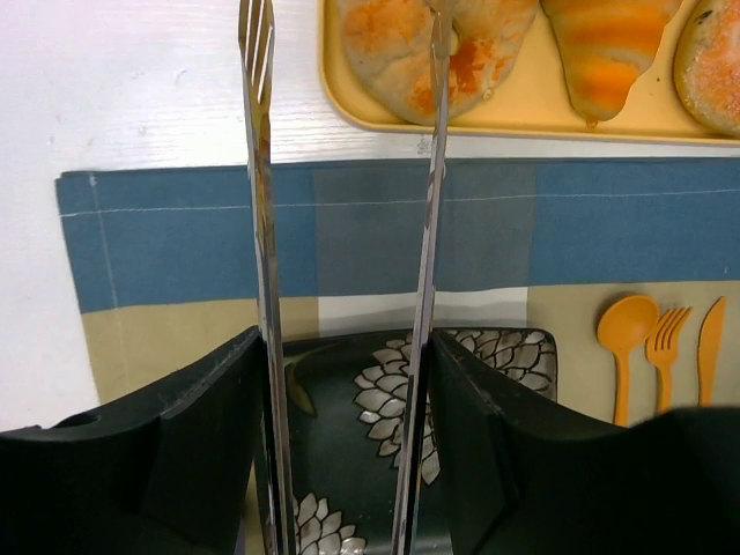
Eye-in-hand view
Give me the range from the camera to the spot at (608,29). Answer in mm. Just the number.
228
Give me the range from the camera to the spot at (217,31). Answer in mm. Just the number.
249
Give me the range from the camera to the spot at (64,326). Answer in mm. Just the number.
276
